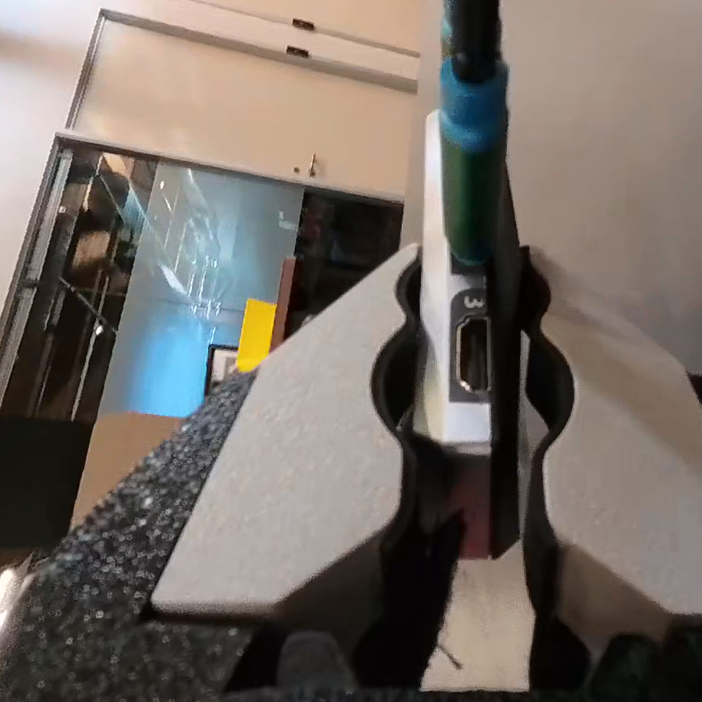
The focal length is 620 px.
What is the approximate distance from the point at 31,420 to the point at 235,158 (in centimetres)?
307.2

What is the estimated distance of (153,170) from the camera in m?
4.22

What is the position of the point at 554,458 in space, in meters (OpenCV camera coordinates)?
(0.027, 0.014, 0.077)

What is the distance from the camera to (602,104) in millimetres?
196

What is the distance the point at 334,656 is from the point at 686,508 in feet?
0.14

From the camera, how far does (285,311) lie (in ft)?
5.74

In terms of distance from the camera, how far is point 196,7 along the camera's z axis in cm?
442.2

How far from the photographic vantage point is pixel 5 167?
13.310ft

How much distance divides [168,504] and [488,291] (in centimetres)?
6.0

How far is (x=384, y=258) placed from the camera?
4306mm

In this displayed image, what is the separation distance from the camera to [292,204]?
168.35 inches

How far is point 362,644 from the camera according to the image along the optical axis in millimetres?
86

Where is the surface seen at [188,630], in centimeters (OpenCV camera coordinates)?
(-1.5, 2.7, 6.7)

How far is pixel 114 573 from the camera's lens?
0.07m

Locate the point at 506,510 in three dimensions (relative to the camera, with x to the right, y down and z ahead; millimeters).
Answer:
(27, 27, 103)
